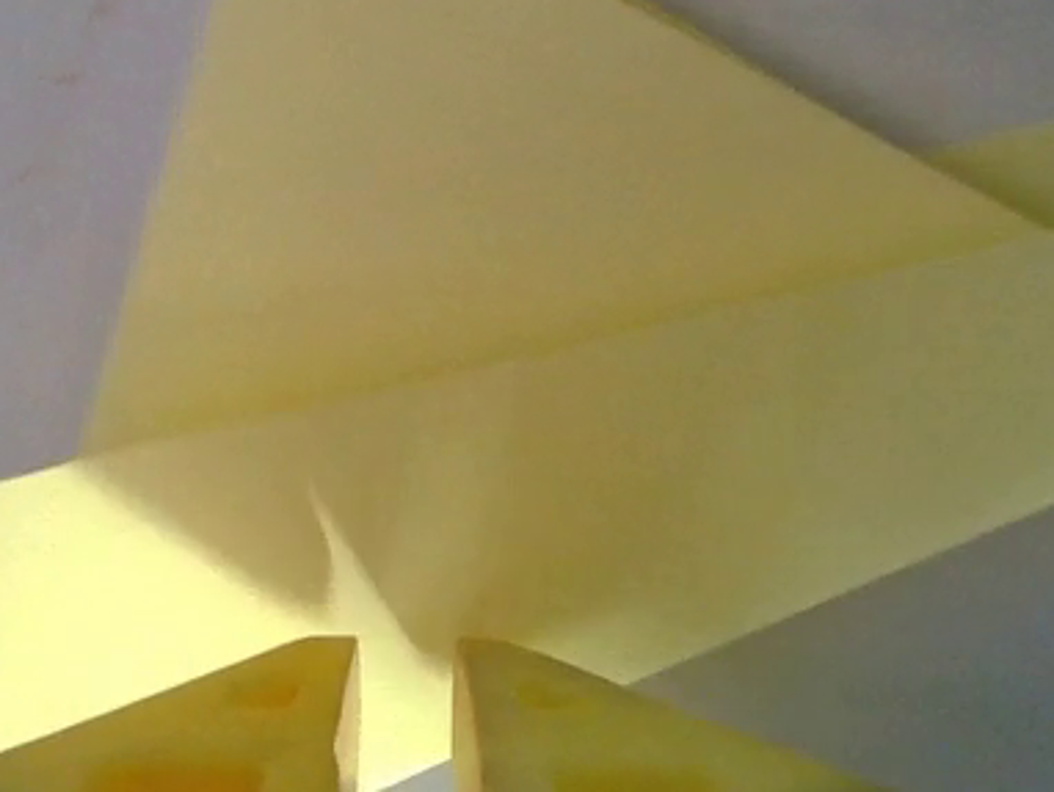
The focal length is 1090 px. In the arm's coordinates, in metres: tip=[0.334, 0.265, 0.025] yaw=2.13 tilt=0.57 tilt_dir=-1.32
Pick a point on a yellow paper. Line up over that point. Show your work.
Yellow paper: pixel (613, 506)
Spot straight below the gripper: (469, 624)
Gap right in the image ≈ 0.014 m
Gap up in the image ≈ 0.016 m
Image right, in the arm's axes = (cos(yaw), sin(yaw)) = (cos(2.13), sin(2.13)) = (-0.531, 0.848)
Image up, in the arm's axes = (-sin(yaw), cos(yaw)) = (-0.848, -0.531)
Move = gap right * image right + gap up * image up = 0.014 * (-0.531, 0.848) + 0.016 * (-0.848, -0.531) = (-0.021, 0.003) m
New position = tip + move = (0.334, 0.265) + (-0.021, 0.003) = (0.313, 0.268) m
Length of the move = sqrt((-0.021)^2 + 0.003^2) = 0.021 m
Already lined up (within 0.02 m)? 0.021 >= 0.02, so no
